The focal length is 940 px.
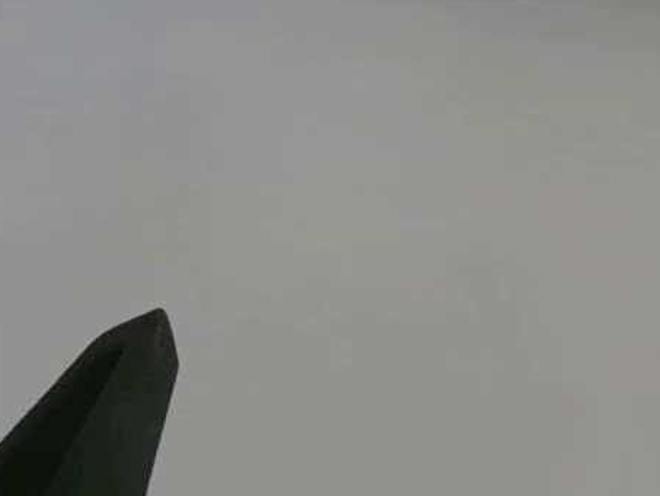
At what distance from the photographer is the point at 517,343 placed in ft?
0.81

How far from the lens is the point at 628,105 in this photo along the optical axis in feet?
1.09

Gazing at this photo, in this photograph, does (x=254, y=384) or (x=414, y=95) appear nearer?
(x=254, y=384)

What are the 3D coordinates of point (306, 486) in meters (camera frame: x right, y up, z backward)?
(-0.005, -0.056, -0.217)

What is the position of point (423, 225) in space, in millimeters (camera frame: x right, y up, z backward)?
(29, 7, -291)

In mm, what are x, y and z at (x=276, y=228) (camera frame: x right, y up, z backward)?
(-16, 5, -298)

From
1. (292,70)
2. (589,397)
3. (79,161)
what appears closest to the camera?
(589,397)

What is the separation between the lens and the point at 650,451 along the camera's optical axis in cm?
21.1

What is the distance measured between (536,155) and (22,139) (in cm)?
18.3

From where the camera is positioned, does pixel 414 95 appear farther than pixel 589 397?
Yes

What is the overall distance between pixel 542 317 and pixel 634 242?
1.70 inches

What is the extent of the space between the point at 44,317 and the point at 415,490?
125 millimetres

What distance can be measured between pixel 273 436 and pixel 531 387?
2.59 inches

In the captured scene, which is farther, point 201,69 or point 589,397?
point 201,69

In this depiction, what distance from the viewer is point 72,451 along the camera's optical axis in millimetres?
93

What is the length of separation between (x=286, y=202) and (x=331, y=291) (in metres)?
0.05

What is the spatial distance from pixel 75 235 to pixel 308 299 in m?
0.08

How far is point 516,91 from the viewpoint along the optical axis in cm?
34.8

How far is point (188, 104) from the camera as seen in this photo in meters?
0.36

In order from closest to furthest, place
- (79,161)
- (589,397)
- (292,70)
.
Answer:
(589,397) → (79,161) → (292,70)

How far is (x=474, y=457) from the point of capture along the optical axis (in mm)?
217

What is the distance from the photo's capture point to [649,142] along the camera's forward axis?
0.31 m

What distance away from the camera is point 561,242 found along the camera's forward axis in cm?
27.7
